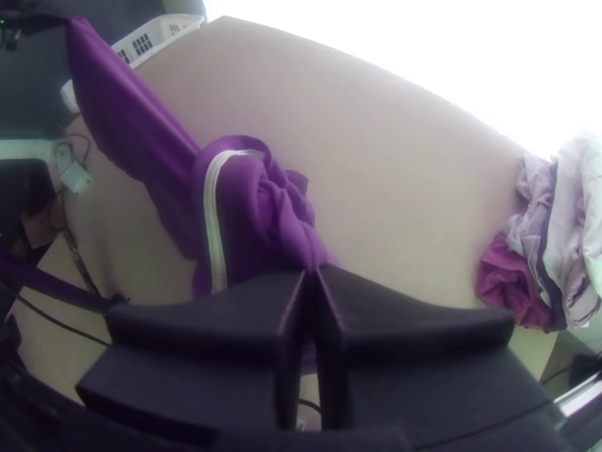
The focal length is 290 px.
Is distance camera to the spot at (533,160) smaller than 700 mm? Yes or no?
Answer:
yes
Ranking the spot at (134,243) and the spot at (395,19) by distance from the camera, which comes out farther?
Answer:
spot at (395,19)
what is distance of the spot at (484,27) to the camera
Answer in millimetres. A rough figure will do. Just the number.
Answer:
417
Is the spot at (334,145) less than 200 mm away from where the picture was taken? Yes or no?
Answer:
no
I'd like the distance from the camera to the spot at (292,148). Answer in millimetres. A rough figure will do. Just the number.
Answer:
503
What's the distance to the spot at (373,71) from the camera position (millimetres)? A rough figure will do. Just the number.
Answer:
590
